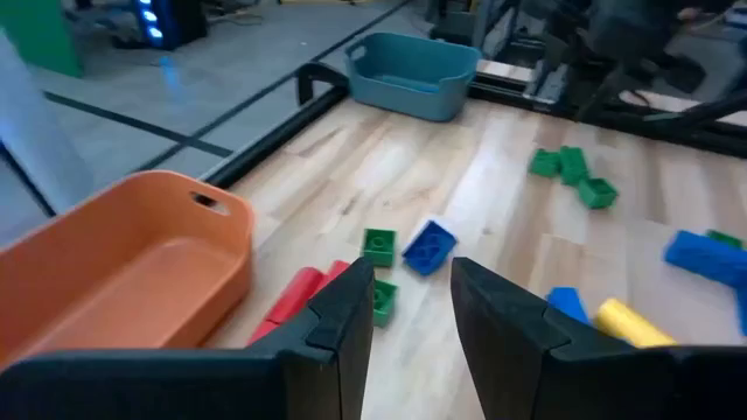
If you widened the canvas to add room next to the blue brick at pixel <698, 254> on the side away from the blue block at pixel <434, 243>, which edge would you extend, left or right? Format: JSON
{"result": "right"}
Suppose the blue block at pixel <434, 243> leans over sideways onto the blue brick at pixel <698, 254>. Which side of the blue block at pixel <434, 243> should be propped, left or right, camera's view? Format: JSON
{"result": "right"}
